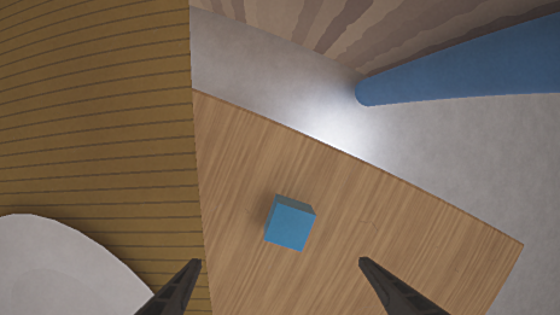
> Quick one: is the plate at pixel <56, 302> leftward of the tool tip? (Y/N)
Y
> which one closer to gripper, the block or the spot at pixel <112, 66>?
the block
> how far ahead along the gripper direction is the plate
Measure in inches.
approximately 2.9 inches
> In the wrist-mounted camera's picture, how far above or below the tool's aim does the plate appear, in inches?
3.3 inches down
